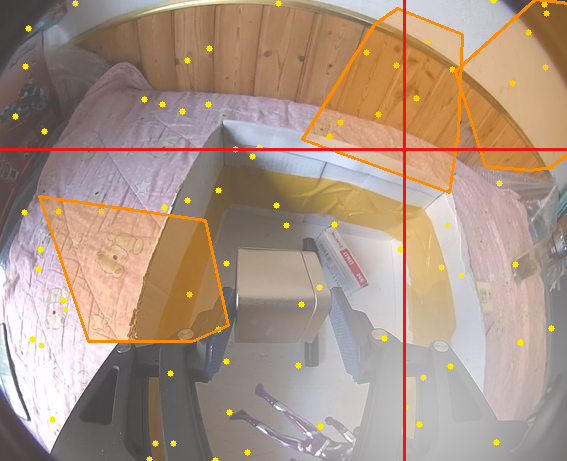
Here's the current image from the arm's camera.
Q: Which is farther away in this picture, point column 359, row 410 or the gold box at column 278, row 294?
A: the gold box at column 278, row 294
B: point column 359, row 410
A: B
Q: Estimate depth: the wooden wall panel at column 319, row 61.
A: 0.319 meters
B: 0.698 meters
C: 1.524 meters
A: A
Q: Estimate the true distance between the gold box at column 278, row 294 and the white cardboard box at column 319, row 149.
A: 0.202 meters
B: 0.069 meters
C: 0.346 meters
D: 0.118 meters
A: D
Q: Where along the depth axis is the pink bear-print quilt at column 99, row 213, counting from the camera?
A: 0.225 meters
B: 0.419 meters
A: A
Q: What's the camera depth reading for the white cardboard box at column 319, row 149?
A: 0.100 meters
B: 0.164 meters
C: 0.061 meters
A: B
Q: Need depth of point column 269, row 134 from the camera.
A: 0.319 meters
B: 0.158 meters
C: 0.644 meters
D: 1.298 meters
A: B
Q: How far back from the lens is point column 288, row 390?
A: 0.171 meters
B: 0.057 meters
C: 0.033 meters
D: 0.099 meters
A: A
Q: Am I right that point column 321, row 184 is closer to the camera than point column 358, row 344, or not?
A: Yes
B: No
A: B
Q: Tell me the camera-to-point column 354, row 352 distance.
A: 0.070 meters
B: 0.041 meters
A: A
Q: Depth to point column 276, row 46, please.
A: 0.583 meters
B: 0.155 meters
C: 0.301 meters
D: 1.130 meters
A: C
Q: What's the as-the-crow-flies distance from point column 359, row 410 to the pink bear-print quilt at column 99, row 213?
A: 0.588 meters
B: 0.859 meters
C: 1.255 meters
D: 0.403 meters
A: D
